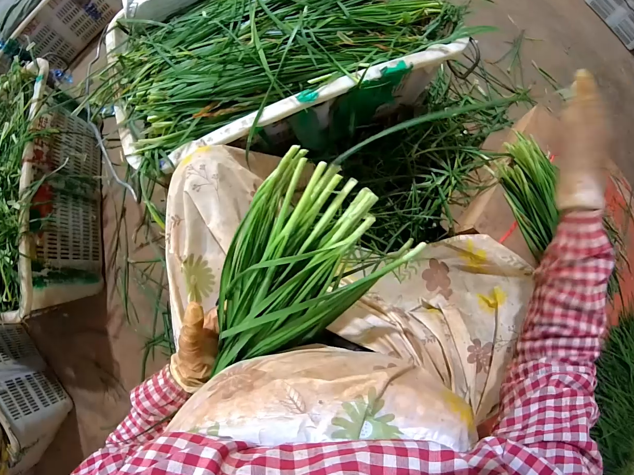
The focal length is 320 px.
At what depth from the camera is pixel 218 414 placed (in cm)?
20.4

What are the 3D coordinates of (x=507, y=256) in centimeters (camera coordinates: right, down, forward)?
(32.6, 3.2, 47.6)

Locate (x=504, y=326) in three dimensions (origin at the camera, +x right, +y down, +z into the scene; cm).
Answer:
(27.2, 12.8, 38.9)

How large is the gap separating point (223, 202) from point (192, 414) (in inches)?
10.28

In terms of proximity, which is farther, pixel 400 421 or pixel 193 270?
pixel 193 270

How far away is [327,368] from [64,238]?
763 mm

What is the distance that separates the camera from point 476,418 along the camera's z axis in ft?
1.217

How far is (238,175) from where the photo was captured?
16.46 inches

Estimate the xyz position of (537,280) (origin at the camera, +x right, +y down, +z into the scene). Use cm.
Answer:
(25.7, 4.9, 30.3)

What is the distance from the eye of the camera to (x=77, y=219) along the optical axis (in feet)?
2.251

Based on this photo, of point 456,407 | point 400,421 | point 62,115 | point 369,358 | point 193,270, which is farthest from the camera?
point 62,115

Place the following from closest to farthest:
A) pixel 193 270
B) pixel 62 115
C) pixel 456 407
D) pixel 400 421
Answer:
pixel 400 421, pixel 456 407, pixel 193 270, pixel 62 115

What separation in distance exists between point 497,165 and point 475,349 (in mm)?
340

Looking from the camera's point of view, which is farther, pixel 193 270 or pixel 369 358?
pixel 193 270

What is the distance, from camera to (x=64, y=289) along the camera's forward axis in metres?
0.608

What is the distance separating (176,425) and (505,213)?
1.959 feet

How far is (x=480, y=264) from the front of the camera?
0.523 metres

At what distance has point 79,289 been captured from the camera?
26.81 inches

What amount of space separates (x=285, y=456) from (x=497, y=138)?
0.802m

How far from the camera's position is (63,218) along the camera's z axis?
0.634 m

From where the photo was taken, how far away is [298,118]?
0.555 metres

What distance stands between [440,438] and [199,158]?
42.3 cm

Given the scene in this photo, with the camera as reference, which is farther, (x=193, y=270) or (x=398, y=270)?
(x=398, y=270)
